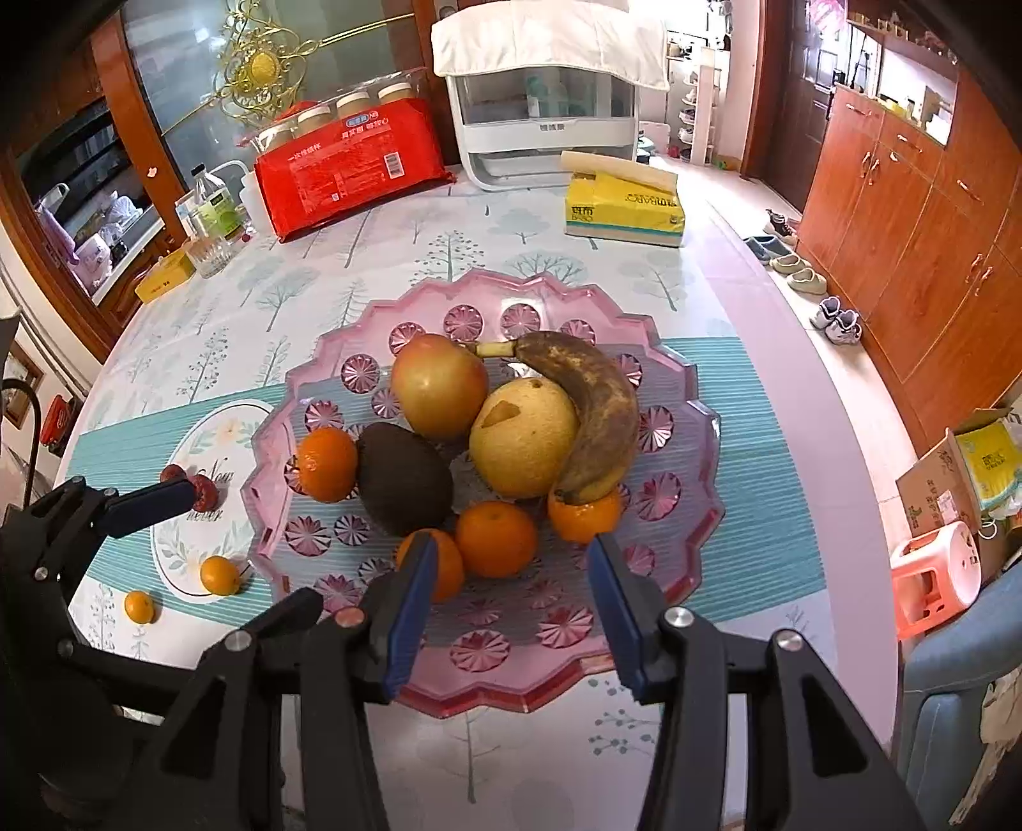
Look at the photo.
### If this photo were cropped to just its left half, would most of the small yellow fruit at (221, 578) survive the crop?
Yes.

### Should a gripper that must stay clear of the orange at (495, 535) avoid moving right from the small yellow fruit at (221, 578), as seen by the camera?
Yes.

